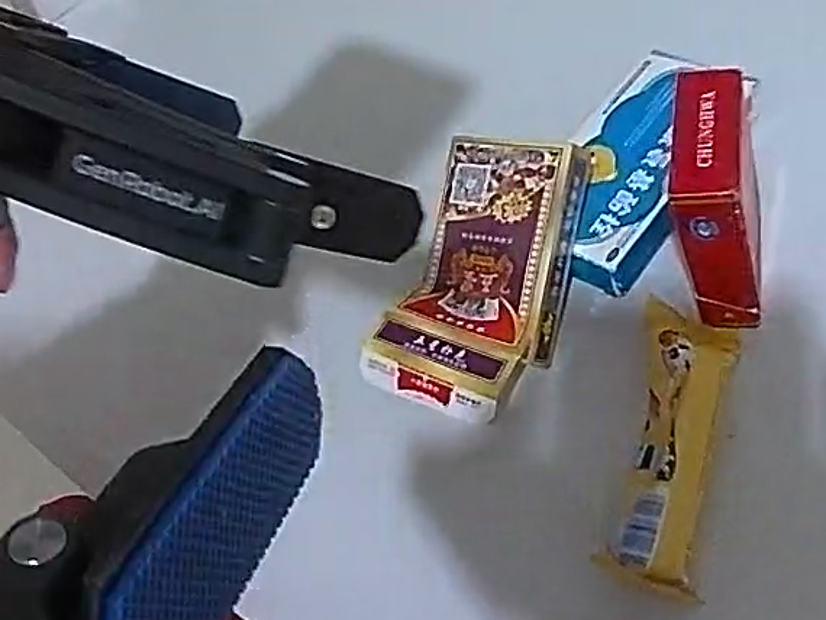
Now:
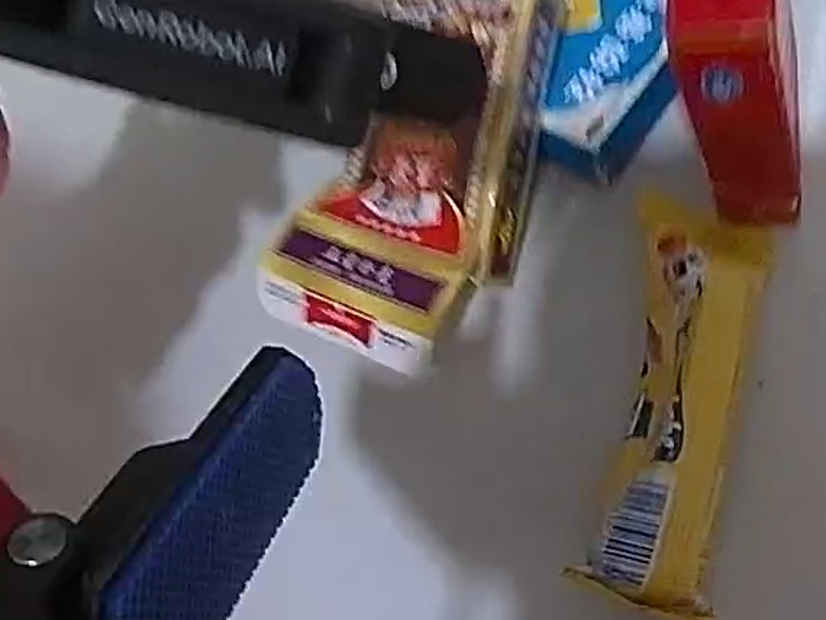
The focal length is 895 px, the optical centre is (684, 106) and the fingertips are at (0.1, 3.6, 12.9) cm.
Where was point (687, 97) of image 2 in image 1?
[680, 235]
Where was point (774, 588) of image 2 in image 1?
[740, 576]
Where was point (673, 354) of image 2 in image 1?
[668, 411]
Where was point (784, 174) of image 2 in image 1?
[748, 292]
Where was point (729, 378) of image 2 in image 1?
[707, 430]
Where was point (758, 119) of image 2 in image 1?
[730, 254]
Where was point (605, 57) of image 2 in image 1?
[619, 203]
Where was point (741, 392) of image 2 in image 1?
[715, 441]
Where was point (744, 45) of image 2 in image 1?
[720, 201]
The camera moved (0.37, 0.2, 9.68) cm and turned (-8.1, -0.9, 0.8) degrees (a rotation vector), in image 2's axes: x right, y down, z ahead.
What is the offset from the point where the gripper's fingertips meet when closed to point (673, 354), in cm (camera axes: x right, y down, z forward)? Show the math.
In image 1: (668, 411)
Lens distortion: too large to triangulate
Depth by eye ≈ 21.2 cm
Right of the camera = (x - centre x) × depth / focal length = (673 - 684) × 21.2 / 895 = -0.3 cm
Down from the camera = (y - centre y) × depth / focal length = (354 - 106) × 21.2 / 895 = 5.9 cm
Offset = (right, down, depth) - fingertips = (-0.3, 5.9, 21.2) - (0.1, 3.6, 12.9) = (-0.4, 2.3, 8.3) cm
Between the fingers? no
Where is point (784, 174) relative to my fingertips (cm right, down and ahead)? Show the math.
In image 1: (748, 292)
Lens distortion: too large to triangulate
Depth by eye ≈ 22.3 cm
Right of the camera = (x - centre x) × depth / focal length = (784 - 684) × 22.3 / 895 = 2.5 cm
Down from the camera = (y - centre y) × depth / focal length = (174 - 106) × 22.3 / 895 = 1.7 cm
Offset = (right, down, depth) - fingertips = (2.5, 1.7, 22.3) - (0.1, 3.6, 12.9) = (2.4, -1.9, 9.4) cm
Between the fingers? no
